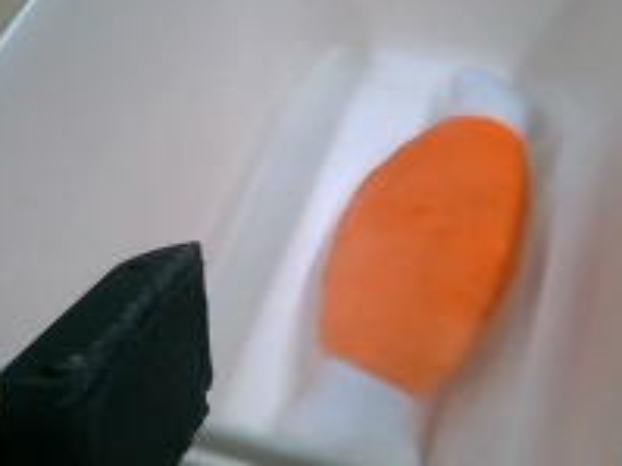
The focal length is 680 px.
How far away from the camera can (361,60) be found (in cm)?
36.6

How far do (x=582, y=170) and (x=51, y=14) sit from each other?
8.94 inches

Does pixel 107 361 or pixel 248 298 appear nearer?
pixel 107 361

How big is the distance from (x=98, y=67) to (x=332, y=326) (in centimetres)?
12.3

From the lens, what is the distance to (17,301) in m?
0.22

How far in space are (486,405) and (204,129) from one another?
16.9 cm

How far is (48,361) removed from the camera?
71 millimetres

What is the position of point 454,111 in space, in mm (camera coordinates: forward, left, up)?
(337, -73, 62)

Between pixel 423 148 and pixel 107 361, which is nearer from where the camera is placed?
pixel 107 361

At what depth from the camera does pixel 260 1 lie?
1.038ft

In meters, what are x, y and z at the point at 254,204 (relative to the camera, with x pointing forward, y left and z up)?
(0.334, 0.026, 0.014)

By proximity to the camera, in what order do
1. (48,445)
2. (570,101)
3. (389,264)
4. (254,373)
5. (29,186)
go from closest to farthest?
(48,445), (29,186), (389,264), (254,373), (570,101)

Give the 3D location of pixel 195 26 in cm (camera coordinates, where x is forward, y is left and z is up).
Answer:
(28.2, 4.5, 8.3)

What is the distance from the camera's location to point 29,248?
22.7cm

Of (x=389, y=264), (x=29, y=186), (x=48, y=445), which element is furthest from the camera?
(x=389, y=264)

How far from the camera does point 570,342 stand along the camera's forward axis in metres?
0.27

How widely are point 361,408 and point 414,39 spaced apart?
0.20 m

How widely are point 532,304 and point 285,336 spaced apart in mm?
109

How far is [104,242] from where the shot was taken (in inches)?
10.33

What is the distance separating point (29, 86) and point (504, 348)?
7.93 inches

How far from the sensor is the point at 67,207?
240mm

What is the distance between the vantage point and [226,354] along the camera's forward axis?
29.8cm

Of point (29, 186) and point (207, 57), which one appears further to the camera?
point (207, 57)
